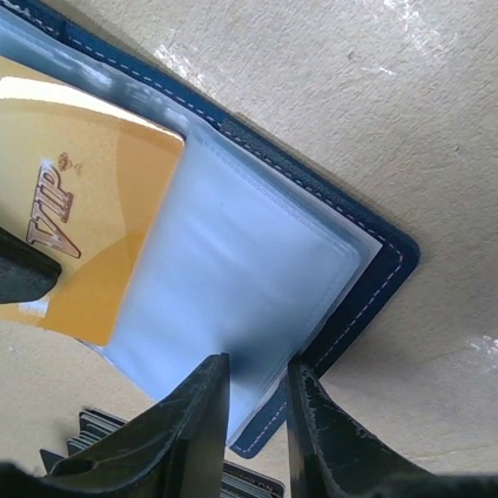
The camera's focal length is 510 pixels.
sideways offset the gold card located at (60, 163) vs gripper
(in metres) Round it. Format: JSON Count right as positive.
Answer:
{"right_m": -0.05}
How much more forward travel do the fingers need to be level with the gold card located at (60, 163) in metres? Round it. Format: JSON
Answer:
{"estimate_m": 0.03}
